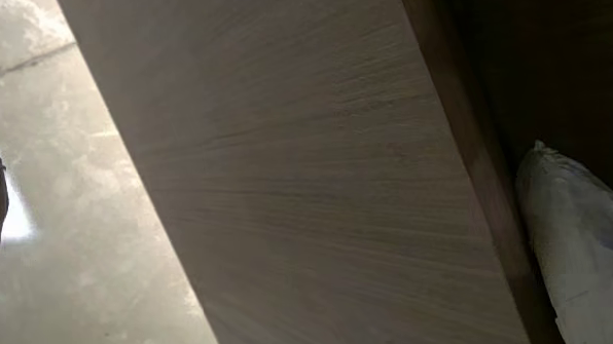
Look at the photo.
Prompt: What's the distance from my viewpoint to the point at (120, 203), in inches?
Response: 21.5 in or so.

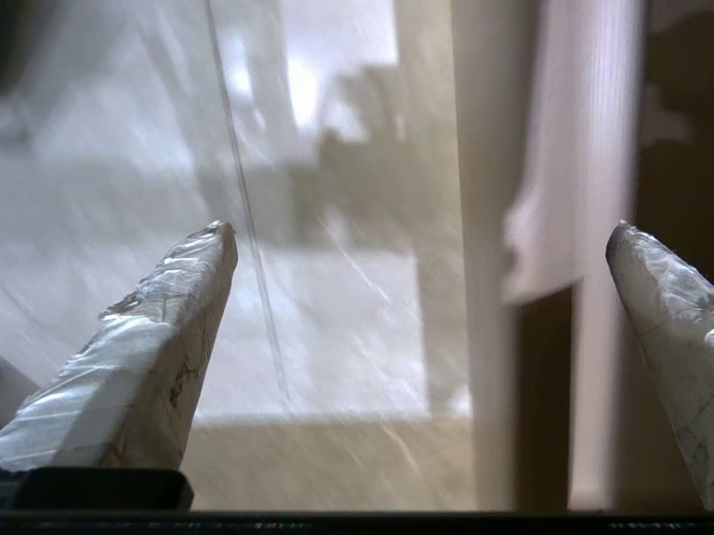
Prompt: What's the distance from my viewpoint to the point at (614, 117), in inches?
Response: 10.4 in or so.

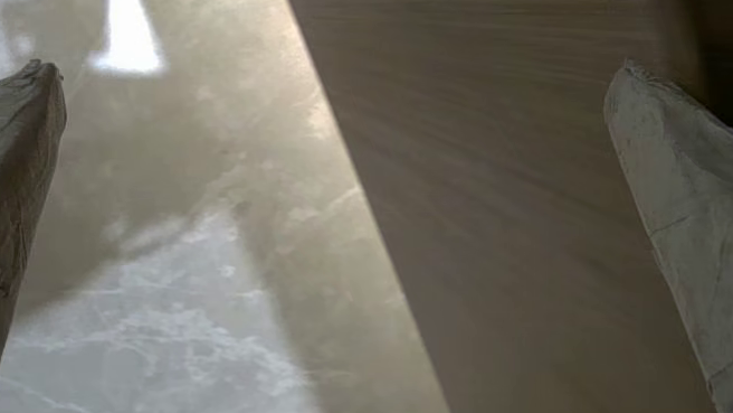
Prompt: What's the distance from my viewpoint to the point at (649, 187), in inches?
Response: 4.4 in or so.

